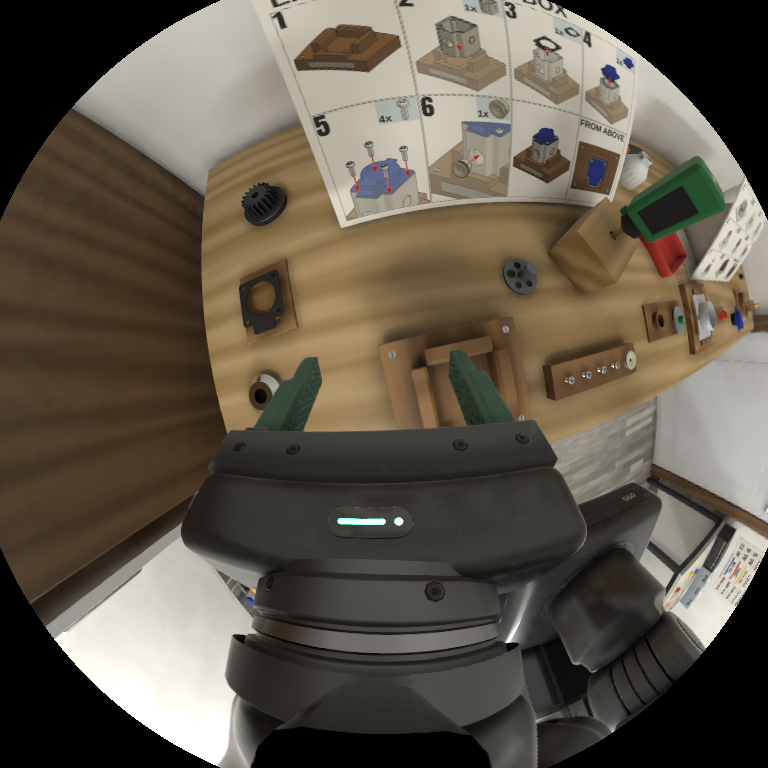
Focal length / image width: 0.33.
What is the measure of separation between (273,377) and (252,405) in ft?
0.14

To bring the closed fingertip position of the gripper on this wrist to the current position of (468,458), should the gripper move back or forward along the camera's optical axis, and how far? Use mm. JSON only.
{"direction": "back", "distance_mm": 98}

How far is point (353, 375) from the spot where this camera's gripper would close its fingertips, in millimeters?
112

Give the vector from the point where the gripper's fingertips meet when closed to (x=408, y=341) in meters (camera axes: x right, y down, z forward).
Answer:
(0.023, -0.028, 0.070)

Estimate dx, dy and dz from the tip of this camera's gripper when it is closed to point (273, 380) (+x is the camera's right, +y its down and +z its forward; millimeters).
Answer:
(-127, 8, 106)

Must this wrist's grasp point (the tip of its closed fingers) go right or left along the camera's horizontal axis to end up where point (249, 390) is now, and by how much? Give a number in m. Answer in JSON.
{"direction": "left", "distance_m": 0.158}

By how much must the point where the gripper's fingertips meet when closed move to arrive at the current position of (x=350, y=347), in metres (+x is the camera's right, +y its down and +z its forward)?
(-0.036, -0.028, 0.105)

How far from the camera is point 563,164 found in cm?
16.8

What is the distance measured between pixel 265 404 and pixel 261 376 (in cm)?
3.3

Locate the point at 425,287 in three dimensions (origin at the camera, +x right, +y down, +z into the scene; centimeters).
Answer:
(4.5, -10.5, 25.6)

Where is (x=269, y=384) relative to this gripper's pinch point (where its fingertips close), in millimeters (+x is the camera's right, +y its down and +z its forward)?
(-130, 12, 101)

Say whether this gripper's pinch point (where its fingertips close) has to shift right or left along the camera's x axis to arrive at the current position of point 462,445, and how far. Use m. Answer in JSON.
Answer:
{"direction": "right", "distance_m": 0.023}

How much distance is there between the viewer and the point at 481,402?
4.24 inches

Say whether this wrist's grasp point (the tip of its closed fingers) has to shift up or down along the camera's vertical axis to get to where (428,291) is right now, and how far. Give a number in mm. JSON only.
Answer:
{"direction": "up", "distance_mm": 88}

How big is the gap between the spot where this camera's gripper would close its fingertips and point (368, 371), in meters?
0.11

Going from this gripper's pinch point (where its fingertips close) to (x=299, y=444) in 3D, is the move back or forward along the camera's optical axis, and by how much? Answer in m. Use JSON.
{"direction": "back", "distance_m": 0.089}

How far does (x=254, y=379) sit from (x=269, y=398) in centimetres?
3.2

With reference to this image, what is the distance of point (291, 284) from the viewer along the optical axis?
0.27m

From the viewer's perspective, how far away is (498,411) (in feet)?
0.33

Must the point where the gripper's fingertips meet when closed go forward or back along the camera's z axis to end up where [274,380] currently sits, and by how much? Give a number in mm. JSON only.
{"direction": "forward", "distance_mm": 106}
